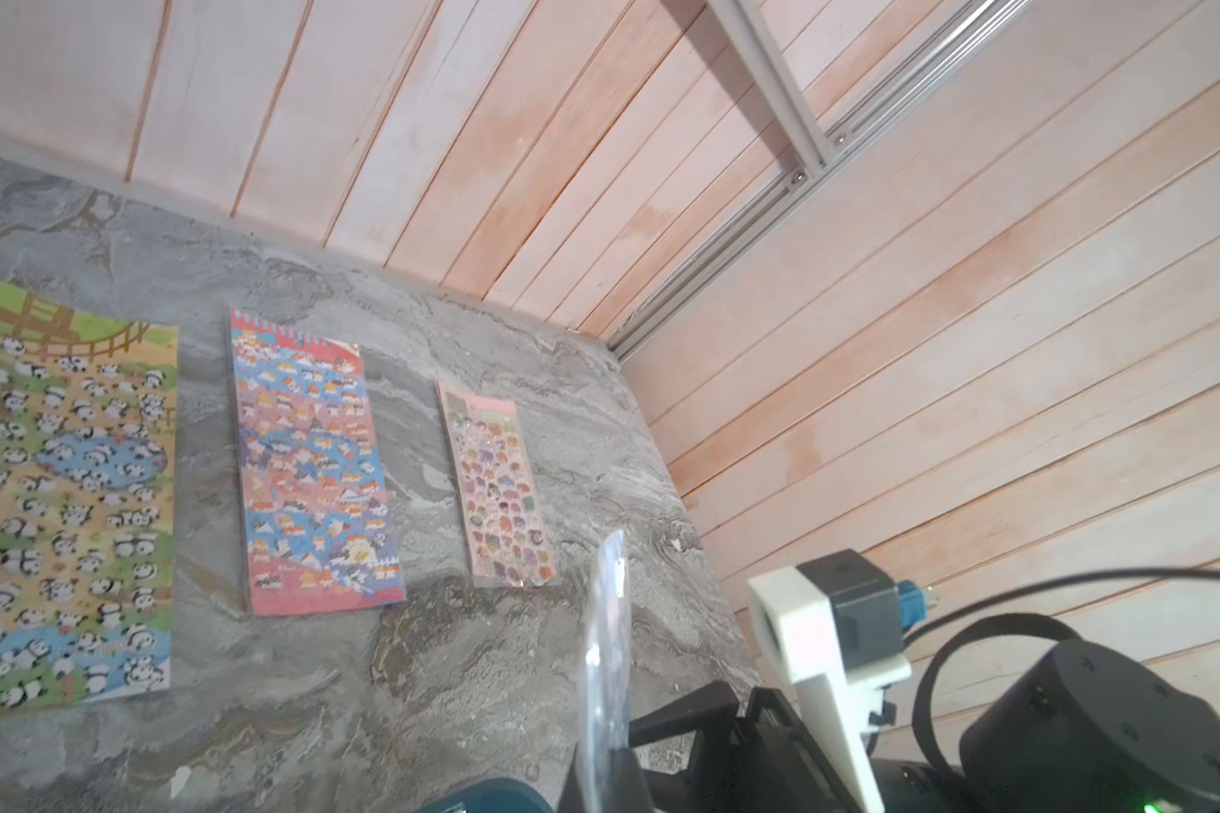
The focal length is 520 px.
real distance the green-and-yellow panda sheet at <31, 499> to the red-and-blue sheet at <315, 476> - 13.8 centimeters
length of the narrower pink sheet at <502, 484> - 18.9 centimeters
